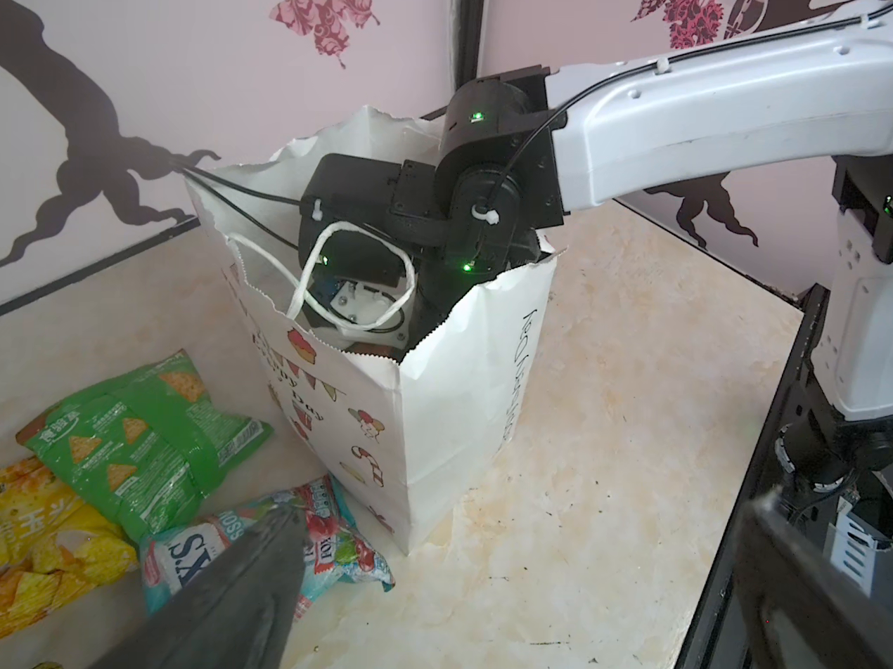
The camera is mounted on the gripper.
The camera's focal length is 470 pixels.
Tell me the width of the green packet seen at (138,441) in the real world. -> About 5.1 inches
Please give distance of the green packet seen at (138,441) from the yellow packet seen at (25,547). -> About 3.7 inches
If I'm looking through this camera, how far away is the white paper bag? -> About 10.4 inches
